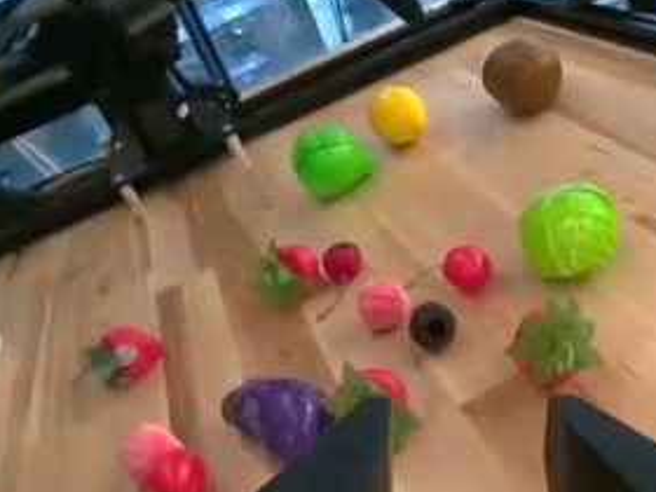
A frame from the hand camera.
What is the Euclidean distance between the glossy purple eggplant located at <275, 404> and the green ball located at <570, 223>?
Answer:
16.0 cm
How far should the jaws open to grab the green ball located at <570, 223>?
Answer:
4.5 cm
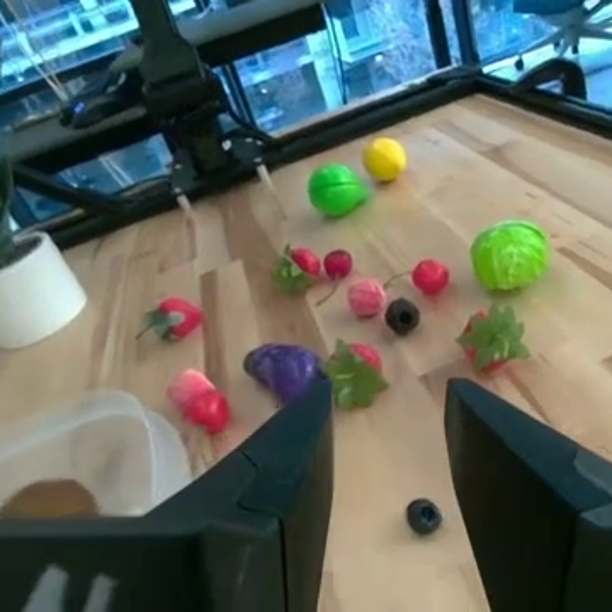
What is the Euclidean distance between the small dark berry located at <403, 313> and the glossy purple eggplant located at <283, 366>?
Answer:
8.7 cm
